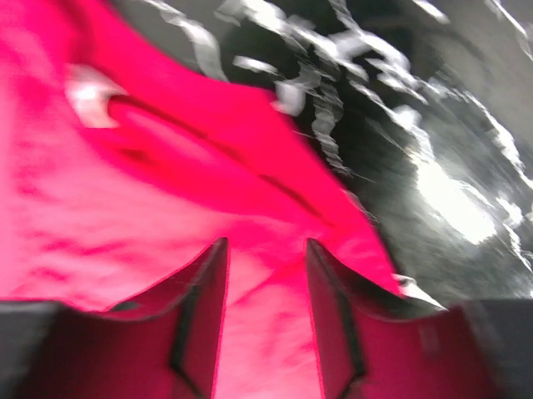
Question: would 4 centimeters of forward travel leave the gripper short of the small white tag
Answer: yep

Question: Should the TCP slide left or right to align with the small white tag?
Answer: left

